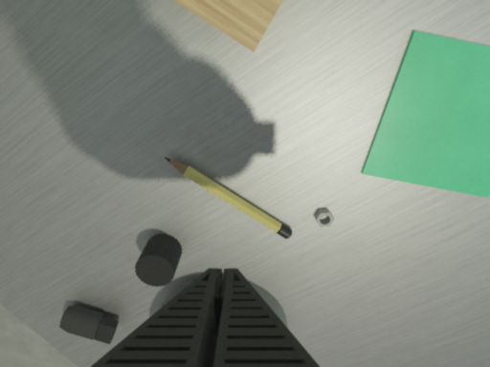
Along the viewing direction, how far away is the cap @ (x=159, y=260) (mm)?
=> The picture puts the cap @ (x=159, y=260) at a depth of 193mm.
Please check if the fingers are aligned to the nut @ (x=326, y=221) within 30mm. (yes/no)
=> no
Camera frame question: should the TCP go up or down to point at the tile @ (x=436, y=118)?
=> To face the tile @ (x=436, y=118) head-on, the arm should shift in its camera frame up.
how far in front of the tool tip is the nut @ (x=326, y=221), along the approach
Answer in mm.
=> The approach-axis offset between the TCP and the nut @ (x=326, y=221) is 82mm.
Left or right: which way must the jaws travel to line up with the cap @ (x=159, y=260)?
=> From the hand's current position, the cap @ (x=159, y=260) is to the left.
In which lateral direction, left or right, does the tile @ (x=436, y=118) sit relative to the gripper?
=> The tile @ (x=436, y=118) is positioned to the gripper's right.
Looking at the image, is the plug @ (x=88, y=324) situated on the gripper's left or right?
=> To line up with the plug @ (x=88, y=324), the gripper must shift left.
